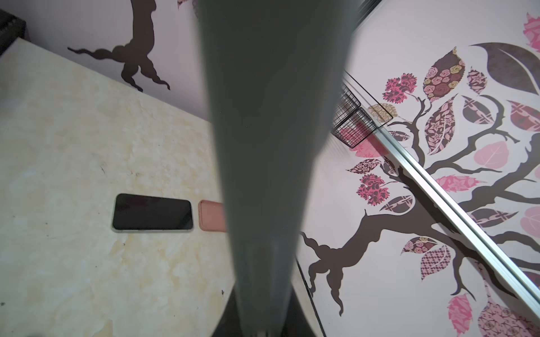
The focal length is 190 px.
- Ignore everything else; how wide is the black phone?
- approximately 6.6 centimetres
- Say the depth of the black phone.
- approximately 36.5 centimetres
